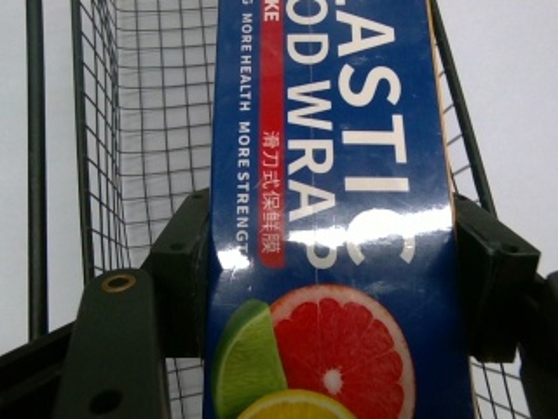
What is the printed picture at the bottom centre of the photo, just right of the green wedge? A cut grapefruit
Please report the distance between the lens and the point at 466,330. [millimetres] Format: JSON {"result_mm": 79}
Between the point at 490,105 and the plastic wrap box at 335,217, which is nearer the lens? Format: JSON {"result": "plastic wrap box at 335,217"}
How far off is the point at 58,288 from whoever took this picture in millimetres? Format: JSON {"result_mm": 199}
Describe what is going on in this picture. A box of food wrap printed with citrus fruit is between the dark jaws of a gripper. Behind it is a dark wire mesh basket on a plain, pale surface.
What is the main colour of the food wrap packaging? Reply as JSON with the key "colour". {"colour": "blue"}
